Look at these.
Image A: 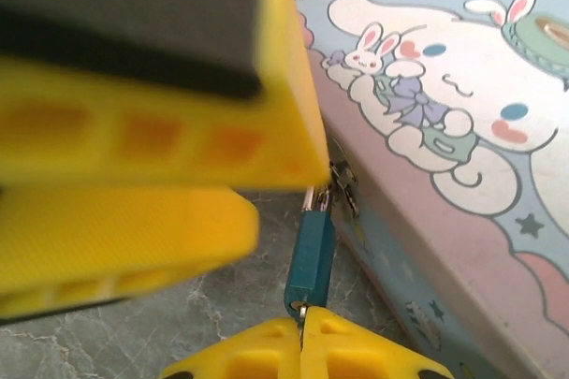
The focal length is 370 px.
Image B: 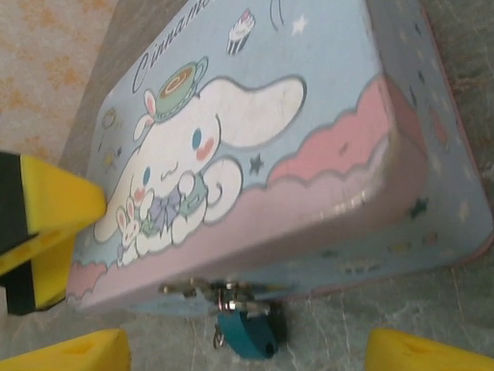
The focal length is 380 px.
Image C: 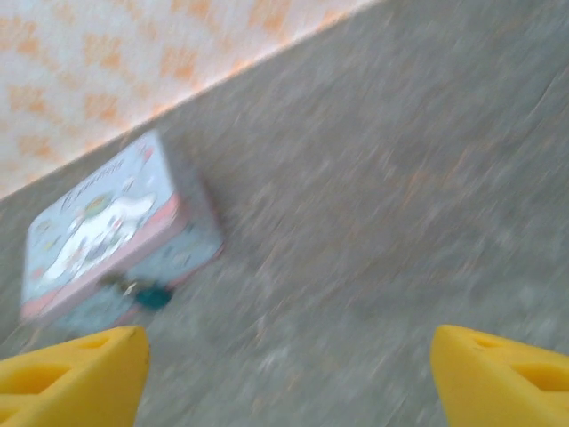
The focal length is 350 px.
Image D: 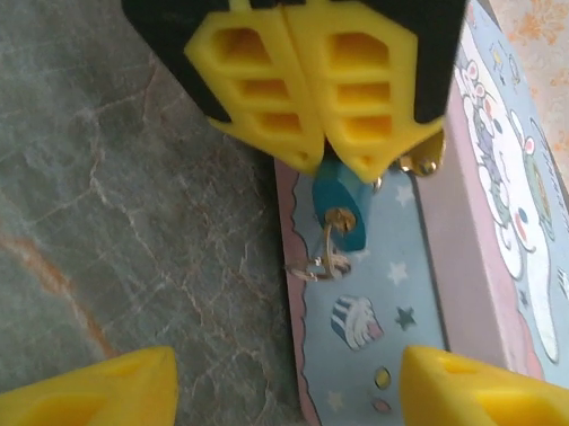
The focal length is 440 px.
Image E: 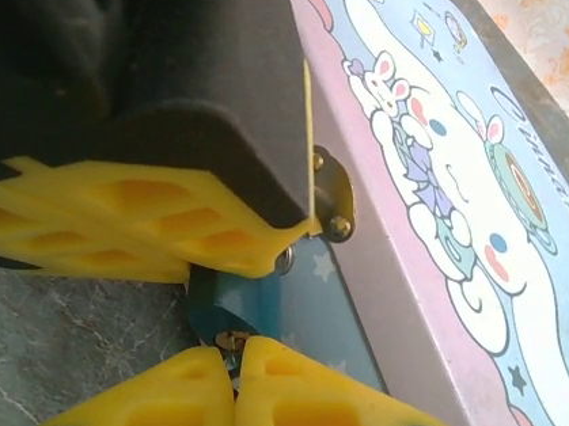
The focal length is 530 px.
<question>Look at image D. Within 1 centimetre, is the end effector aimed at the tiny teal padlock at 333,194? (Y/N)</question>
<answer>N</answer>
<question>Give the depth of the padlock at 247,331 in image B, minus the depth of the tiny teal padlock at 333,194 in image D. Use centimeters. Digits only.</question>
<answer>4.6</answer>
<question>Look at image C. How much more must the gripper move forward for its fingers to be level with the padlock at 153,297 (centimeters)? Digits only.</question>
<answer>18.7</answer>
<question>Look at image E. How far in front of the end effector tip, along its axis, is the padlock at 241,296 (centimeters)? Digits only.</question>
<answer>0.7</answer>
